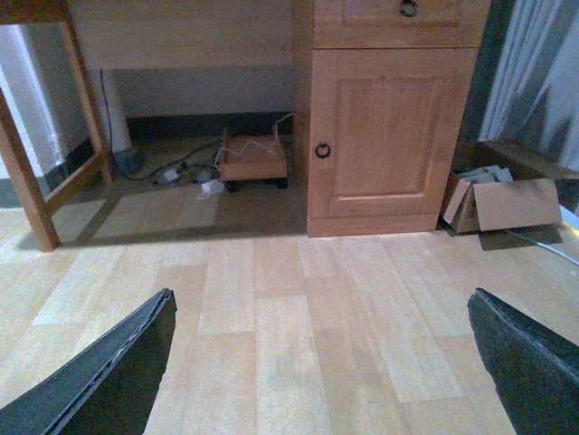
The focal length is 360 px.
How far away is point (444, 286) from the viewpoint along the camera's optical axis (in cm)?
90.4

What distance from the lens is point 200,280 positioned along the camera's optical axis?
3.079 ft

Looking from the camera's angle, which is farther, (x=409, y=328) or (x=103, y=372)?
(x=409, y=328)

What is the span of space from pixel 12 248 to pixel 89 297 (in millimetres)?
401

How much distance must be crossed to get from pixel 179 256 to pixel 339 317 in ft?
1.604

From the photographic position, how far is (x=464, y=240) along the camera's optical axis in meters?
1.064

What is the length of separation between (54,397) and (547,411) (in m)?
0.096

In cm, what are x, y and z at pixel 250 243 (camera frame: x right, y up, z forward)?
(-11.8, -6.4, 107.8)

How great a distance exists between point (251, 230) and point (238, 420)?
604 millimetres

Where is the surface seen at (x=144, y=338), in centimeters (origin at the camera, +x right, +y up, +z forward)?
(-3.3, -2.6, 8.1)

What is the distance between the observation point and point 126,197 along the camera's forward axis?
4.392 ft

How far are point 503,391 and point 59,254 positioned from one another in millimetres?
1208

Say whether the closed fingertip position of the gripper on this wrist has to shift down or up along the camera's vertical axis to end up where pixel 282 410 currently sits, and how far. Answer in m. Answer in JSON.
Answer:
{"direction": "down", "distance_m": 0.311}

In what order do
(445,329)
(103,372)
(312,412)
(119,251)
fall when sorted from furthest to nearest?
(119,251)
(445,329)
(312,412)
(103,372)

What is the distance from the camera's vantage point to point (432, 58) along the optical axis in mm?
857

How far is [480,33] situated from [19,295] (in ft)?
4.265

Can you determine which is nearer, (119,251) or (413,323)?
(413,323)

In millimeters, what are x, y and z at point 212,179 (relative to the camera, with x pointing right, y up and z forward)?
(-313, 169, 1454)

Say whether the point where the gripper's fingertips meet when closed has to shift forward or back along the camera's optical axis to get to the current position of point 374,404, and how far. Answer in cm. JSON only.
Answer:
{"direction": "forward", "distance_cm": 53.8}

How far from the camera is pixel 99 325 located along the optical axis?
2.650 ft

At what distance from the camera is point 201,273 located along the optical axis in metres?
0.963

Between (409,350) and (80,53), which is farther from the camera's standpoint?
(80,53)

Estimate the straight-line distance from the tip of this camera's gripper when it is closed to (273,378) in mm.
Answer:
653

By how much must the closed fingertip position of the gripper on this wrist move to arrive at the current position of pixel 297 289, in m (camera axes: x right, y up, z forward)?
(0.011, -0.147, 0.807)

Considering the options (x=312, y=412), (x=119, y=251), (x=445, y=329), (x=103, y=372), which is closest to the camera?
(x=103, y=372)

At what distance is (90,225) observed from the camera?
1180 millimetres

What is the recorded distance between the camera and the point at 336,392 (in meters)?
0.661
